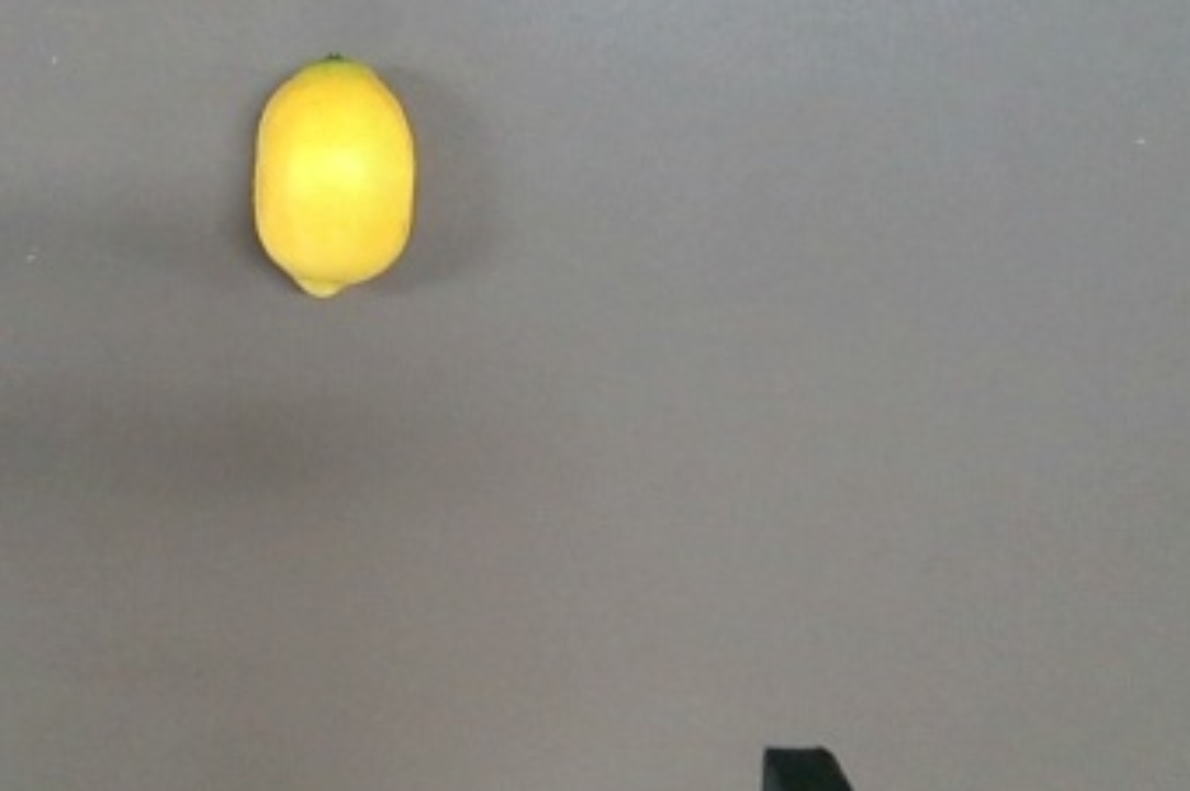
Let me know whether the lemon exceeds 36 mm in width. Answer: yep
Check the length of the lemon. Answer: about 91 mm
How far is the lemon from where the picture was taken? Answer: about 508 mm
